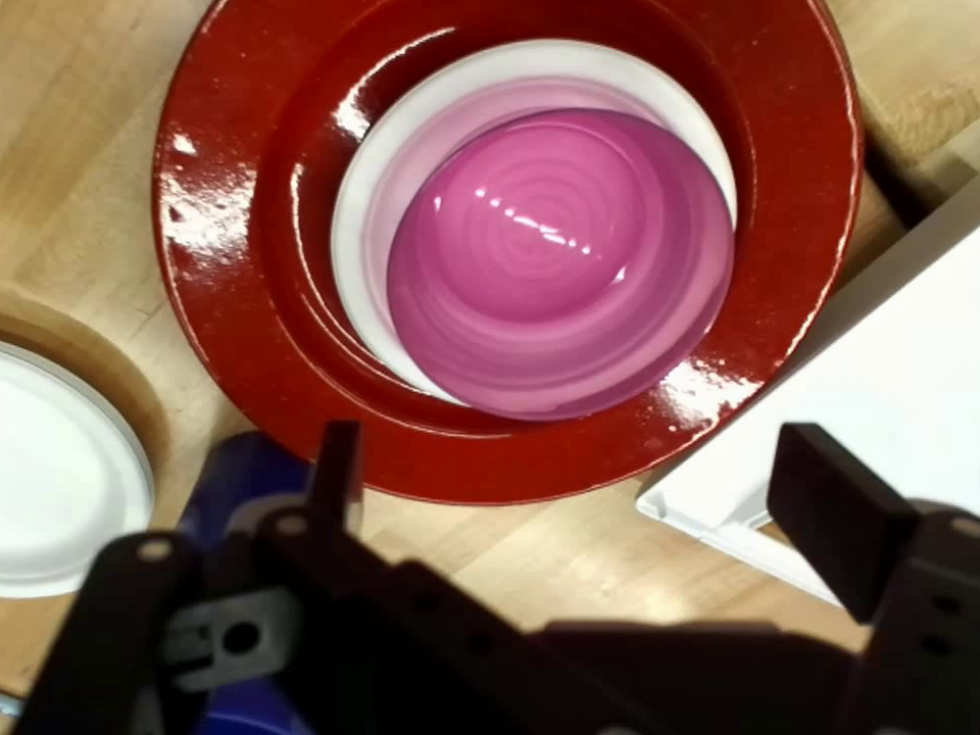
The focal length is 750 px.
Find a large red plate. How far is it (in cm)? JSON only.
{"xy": [216, 224], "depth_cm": 27.7}
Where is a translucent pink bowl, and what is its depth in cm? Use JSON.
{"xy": [543, 235], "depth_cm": 29.6}
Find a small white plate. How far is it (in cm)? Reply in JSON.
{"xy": [361, 219], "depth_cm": 27.5}
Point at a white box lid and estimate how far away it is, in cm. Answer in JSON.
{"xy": [931, 409], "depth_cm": 34.3}
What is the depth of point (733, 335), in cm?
30.8
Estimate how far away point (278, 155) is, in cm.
27.0
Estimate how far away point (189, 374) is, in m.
0.34
